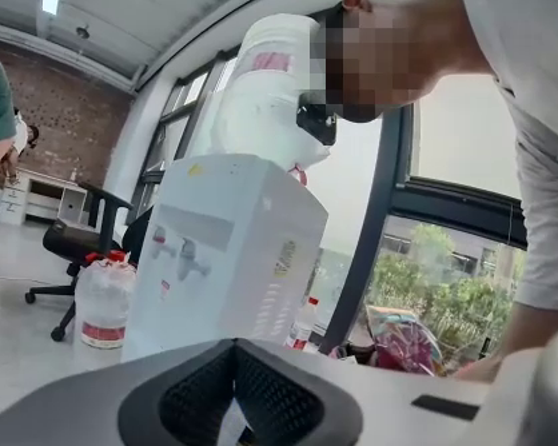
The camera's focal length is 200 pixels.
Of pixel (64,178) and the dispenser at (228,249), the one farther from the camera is pixel (64,178).
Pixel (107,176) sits 2.46 meters from the camera.
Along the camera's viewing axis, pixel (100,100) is 2.22 meters out.
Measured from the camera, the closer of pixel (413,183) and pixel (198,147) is pixel (413,183).
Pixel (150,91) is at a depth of 2.19 meters.
